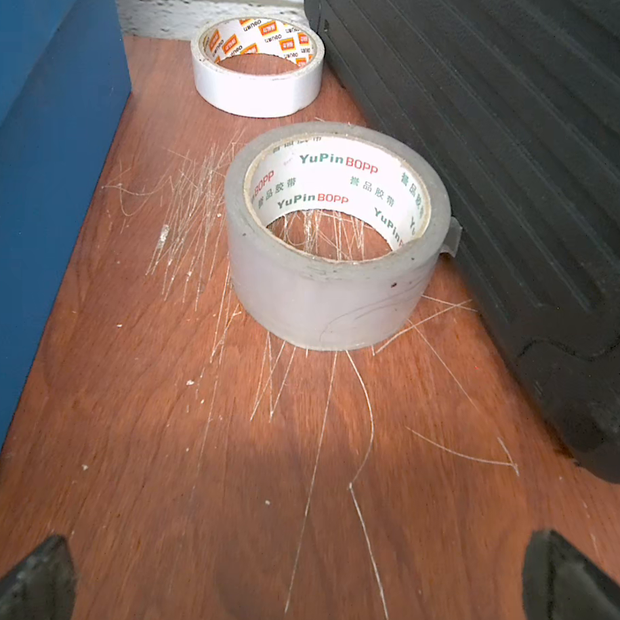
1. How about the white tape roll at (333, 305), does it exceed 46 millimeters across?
yes
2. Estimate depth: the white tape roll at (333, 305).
Estimated at 177 millimeters.
